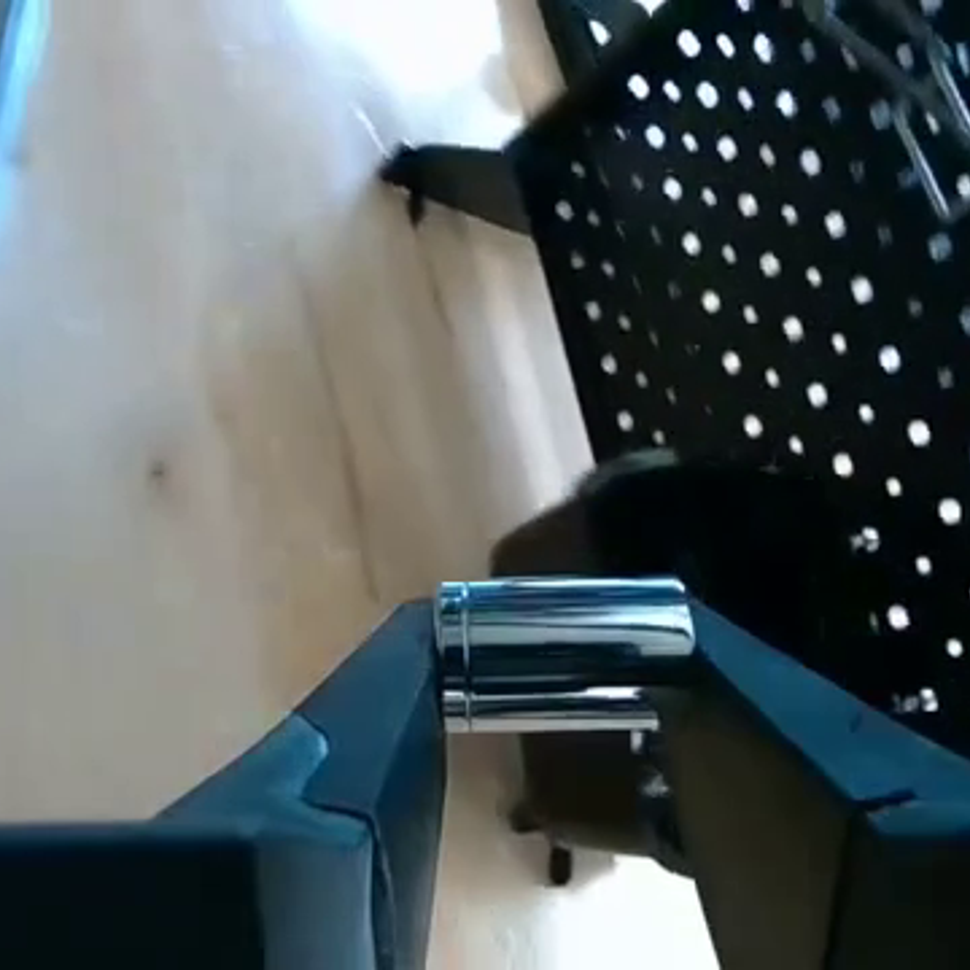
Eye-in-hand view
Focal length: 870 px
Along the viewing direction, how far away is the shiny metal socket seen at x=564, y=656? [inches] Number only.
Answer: 3.7
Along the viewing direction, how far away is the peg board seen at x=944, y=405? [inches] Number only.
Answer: 10.3
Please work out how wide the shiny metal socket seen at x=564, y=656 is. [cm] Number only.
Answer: 1.6
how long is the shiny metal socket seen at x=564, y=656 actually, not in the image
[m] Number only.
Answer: 0.026
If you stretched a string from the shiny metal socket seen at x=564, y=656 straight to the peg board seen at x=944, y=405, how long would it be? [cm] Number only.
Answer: 21.6
